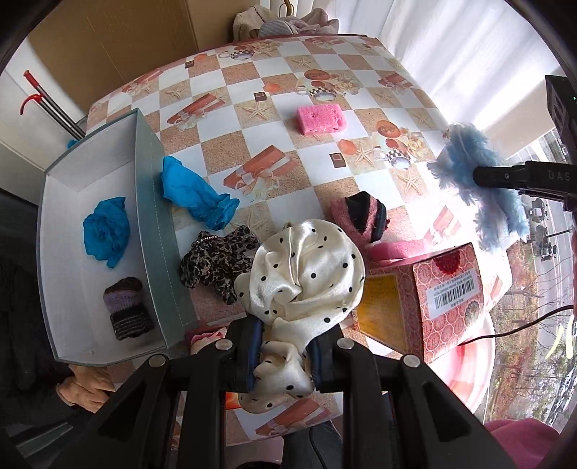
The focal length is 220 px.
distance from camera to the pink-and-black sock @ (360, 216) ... 24.7cm
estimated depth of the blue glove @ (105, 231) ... 22.2cm
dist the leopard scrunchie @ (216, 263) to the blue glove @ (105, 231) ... 16.3cm
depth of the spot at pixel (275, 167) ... 29.7cm
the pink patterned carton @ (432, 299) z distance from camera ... 12.5cm
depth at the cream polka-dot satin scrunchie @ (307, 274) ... 9.8cm
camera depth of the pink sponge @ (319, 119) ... 29.4cm
